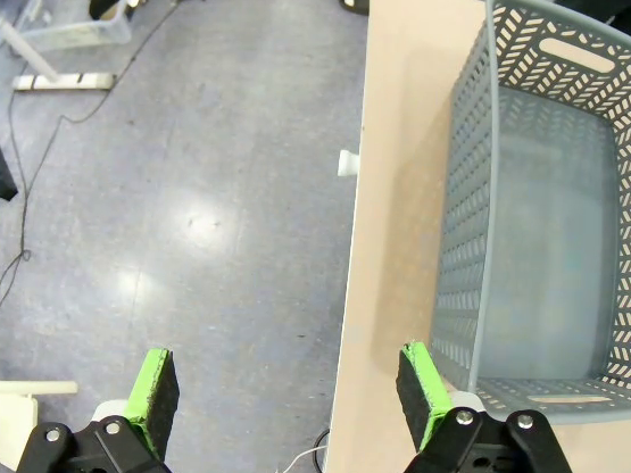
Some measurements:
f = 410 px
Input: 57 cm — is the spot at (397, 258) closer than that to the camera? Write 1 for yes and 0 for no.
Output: 1
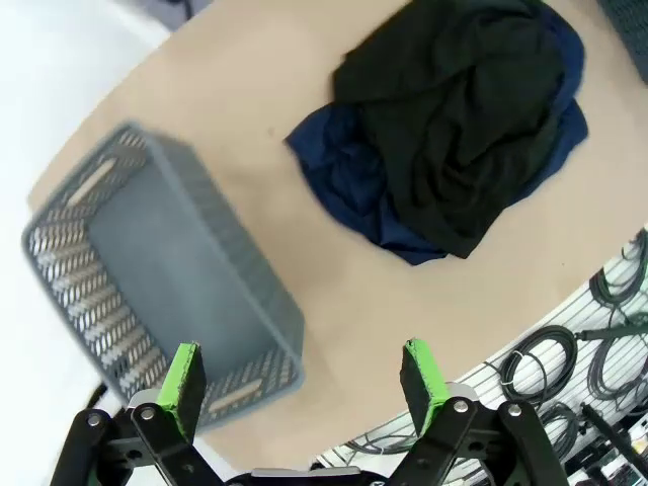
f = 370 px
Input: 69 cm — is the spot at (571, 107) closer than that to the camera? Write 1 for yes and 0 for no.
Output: 1
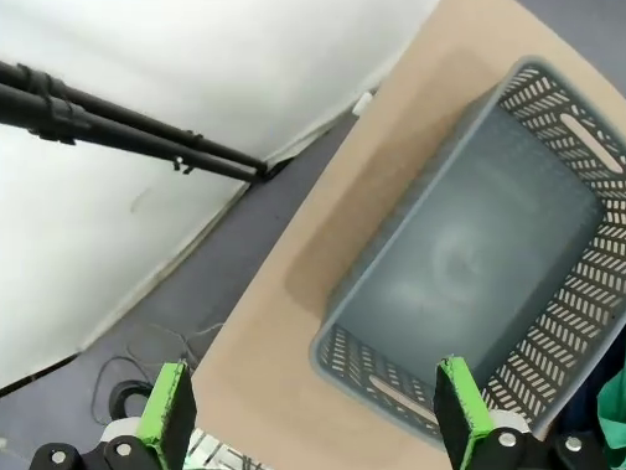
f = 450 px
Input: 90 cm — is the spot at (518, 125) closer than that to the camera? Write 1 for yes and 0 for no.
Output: 1
